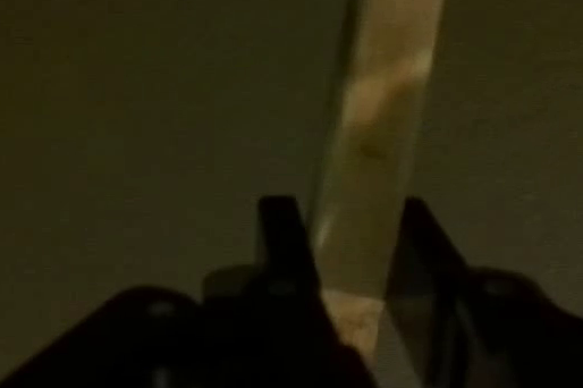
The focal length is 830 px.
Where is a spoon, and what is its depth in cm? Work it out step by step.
Pixel: (398, 44)
Edges: (350, 44), (433, 60)
Apparent size = √((433 − 350)² + (60 − 44)²) = 85 px
True size ≈ 1.5 cm
Depth = focal length × true size / apparent size = 830 × 1.5 / 85 = 14.6 cm
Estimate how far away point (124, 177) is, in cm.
49.7
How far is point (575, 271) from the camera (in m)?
0.415
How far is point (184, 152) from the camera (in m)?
0.482
